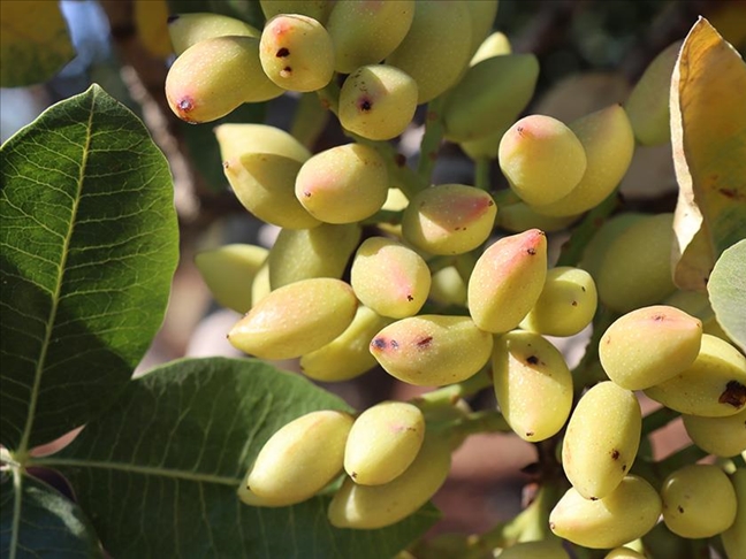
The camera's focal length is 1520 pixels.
**Question:** What distance is the midrib of leaf @ <59, 289> from the camera at?
**Answer:** Somewhere near 25.2 centimeters.

**Question:** nearer the camera? the spot at <640, 372> or the spot at <274, 398>
**Answer:** The closer one is the spot at <640, 372>.

**Question:** camera to the unripe pistachio @ <296, 319> distance pls
**Answer:** Around 24.2 centimeters.

**Question:** How far would I have to move to get from the unripe pistachio @ <296, 319> to the midrib of leaf @ <59, 289> in a straight line?
**Answer:** Just about 4.2 centimeters.

